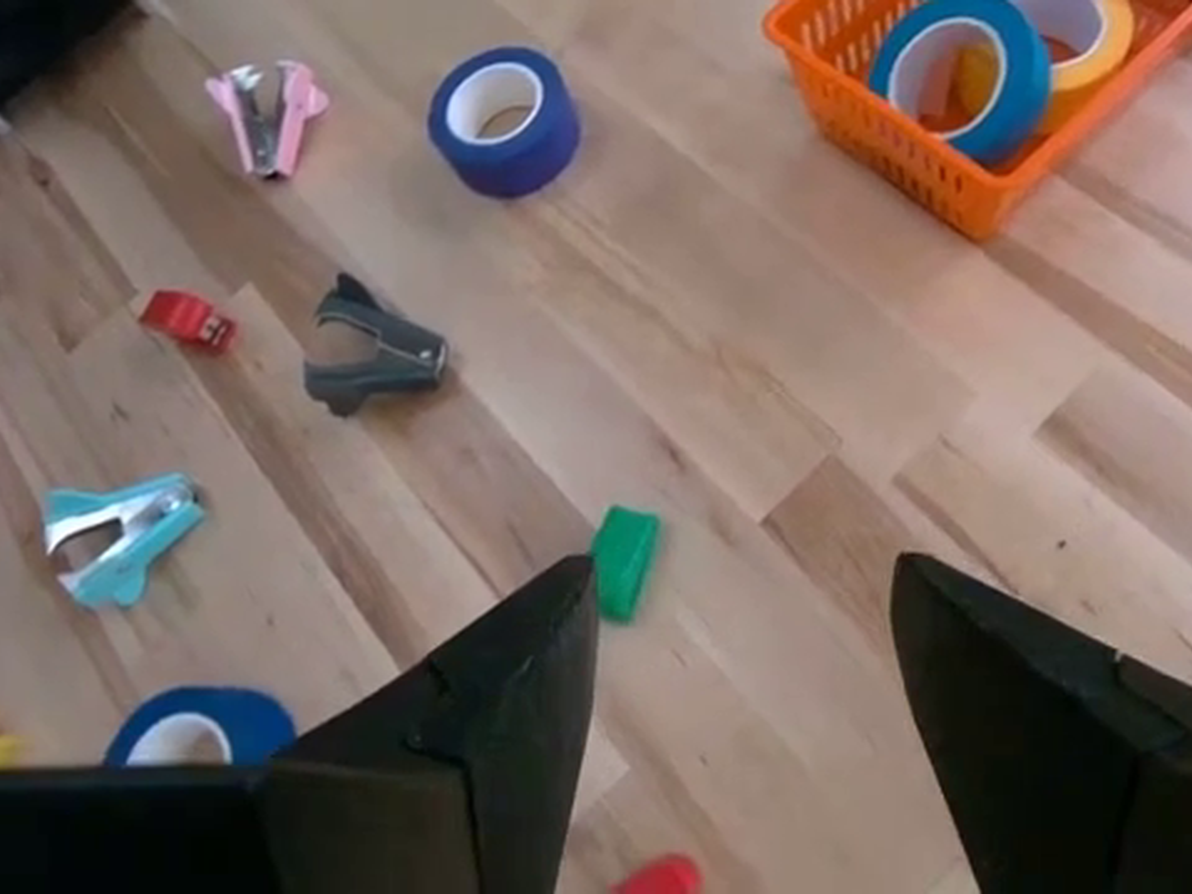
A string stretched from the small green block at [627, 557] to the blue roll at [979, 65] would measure 9 inches.
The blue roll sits 11 inches from the camera.
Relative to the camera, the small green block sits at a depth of 11 inches.
